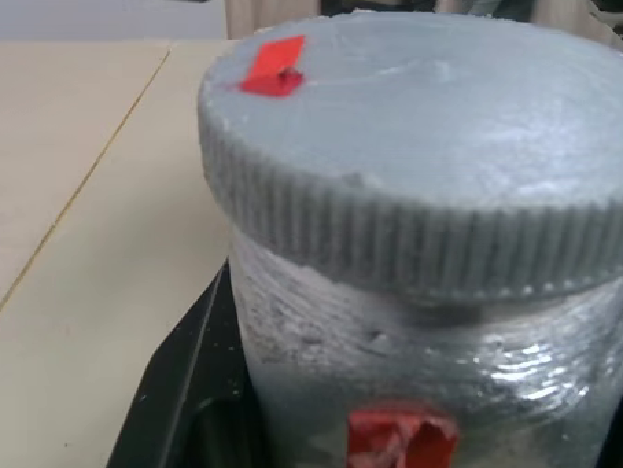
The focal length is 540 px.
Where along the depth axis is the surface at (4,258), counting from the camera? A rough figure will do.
About 12 inches.

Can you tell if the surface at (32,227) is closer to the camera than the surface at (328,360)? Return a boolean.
False

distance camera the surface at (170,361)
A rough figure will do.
About 3 inches.

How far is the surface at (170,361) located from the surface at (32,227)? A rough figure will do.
About 12 inches.

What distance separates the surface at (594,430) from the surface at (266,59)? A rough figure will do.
About 2 inches.

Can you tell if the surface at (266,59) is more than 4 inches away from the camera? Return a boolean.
False

